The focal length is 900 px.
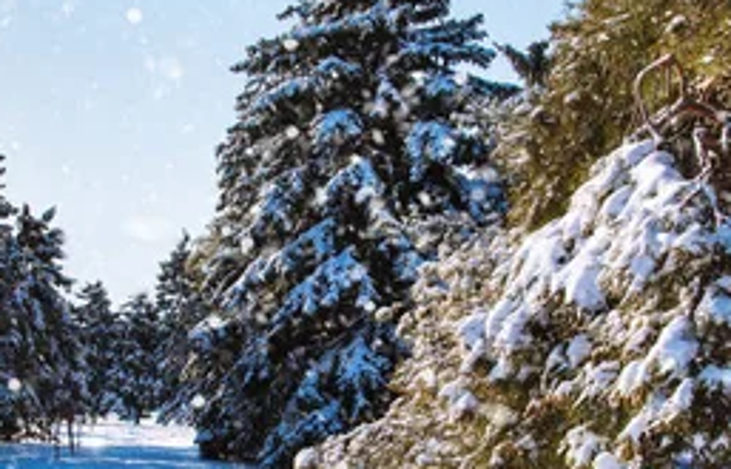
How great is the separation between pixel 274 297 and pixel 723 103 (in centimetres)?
1561

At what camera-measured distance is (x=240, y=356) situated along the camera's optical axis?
21.3 metres

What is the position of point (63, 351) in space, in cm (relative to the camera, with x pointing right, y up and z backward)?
(-1314, -507, -3810)

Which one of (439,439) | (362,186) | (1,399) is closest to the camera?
(439,439)

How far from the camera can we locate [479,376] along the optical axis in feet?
15.2

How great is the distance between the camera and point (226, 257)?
858 inches

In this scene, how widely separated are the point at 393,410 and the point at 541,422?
125 cm

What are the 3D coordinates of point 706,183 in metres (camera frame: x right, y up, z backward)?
(1.48, 0.22, -4.09)

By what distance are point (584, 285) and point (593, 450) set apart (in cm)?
71

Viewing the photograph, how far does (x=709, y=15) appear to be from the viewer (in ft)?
15.7

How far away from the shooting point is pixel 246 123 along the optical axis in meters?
21.6

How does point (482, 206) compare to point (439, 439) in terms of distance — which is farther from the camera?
point (482, 206)

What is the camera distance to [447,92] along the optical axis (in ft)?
65.1

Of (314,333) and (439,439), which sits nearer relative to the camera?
(439,439)

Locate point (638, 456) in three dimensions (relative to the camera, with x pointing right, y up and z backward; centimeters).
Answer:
(109, -90, -373)

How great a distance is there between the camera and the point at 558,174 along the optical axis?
545cm

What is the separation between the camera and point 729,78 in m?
4.96

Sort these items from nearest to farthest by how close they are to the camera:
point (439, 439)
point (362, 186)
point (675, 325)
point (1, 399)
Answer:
point (675, 325) < point (439, 439) < point (362, 186) < point (1, 399)

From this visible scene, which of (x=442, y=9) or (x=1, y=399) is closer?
(x=442, y=9)

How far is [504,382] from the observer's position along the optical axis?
4.54m

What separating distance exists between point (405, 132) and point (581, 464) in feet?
54.0

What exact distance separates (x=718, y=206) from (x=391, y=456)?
229 cm

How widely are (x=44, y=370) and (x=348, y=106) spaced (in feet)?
68.6
